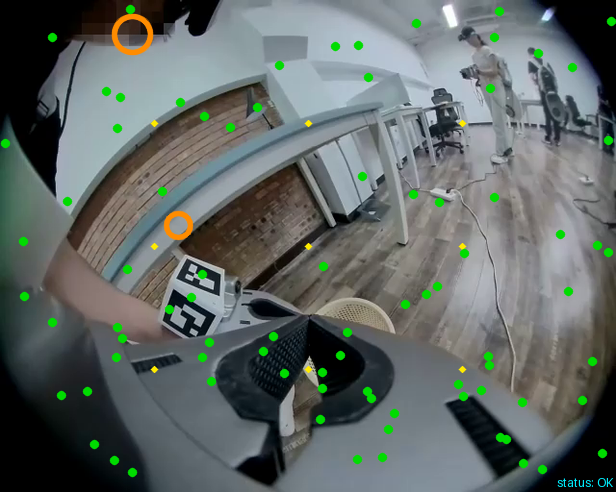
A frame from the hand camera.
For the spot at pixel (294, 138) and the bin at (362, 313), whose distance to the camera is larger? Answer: bin at (362, 313)
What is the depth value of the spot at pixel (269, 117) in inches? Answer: 35.7
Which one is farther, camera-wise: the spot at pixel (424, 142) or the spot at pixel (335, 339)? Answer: spot at pixel (424, 142)
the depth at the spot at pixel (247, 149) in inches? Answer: 10.2
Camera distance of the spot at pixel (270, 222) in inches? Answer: 44.8
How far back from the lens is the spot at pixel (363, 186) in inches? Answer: 49.8
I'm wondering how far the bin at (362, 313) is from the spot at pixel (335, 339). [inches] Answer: 16.6
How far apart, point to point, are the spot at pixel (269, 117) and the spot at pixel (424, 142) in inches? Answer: 123.9
